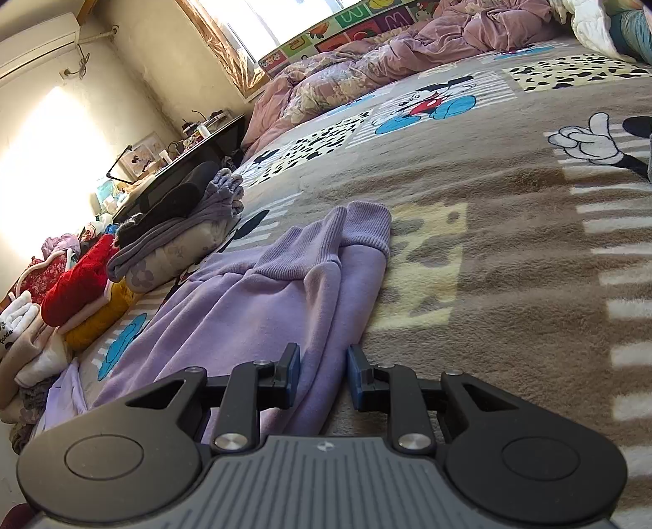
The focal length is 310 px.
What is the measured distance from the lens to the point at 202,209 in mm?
446

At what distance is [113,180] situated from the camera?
1.572 meters

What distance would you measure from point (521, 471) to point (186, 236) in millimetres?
478

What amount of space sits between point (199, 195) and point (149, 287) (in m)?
0.189

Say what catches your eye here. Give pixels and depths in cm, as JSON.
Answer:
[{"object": "sweatshirt", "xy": [265, 296], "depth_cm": 21.4}, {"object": "cluttered desk", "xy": [193, 141], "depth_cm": 168.3}]

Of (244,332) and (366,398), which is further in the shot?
(244,332)

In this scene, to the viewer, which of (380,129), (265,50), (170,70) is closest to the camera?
(380,129)

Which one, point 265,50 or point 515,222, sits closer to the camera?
point 515,222

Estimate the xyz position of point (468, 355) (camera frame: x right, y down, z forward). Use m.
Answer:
(0.066, 0.041, 0.128)

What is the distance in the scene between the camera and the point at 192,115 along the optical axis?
6.381 feet

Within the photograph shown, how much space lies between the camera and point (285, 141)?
991mm

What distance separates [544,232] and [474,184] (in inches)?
3.49

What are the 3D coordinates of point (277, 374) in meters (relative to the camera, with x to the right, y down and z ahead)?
(-0.016, 0.035, 0.096)

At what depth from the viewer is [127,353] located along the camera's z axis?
279mm

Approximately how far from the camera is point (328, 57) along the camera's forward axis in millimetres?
1235

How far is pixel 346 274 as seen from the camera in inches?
7.68

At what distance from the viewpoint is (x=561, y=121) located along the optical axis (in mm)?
235

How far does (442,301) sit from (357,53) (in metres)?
1.436
